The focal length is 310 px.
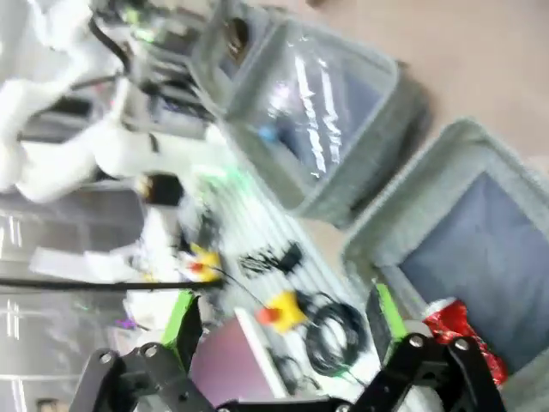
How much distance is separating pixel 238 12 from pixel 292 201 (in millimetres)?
583

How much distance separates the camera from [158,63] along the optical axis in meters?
1.902

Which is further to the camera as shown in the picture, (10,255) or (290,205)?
(10,255)

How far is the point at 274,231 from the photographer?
2.524ft

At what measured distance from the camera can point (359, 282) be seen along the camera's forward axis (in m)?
0.332

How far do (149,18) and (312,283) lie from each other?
211.3 cm

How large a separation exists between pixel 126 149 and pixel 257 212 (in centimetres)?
39.2

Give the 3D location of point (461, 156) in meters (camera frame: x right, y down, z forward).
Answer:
(0.208, -0.062, 0.299)

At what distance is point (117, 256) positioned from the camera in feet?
3.803

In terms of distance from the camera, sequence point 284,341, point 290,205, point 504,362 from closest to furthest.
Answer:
point 504,362, point 290,205, point 284,341

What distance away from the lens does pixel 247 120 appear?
56.3 cm

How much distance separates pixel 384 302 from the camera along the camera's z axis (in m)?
0.118

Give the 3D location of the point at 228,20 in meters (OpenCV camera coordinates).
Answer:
(-0.113, -0.473, 0.663)

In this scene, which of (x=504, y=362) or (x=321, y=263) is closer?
(x=504, y=362)

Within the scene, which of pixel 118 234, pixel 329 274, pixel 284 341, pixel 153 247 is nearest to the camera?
pixel 329 274

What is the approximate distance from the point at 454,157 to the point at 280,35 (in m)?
0.351

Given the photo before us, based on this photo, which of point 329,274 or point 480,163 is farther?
point 329,274

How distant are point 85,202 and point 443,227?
139.94 inches

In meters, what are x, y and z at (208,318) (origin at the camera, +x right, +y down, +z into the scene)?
(-0.199, 0.323, 0.898)

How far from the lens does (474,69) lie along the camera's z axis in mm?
300

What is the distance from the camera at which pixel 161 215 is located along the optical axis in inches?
47.09

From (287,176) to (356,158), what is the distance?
0.167 meters

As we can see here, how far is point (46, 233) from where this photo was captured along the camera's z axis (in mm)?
2526
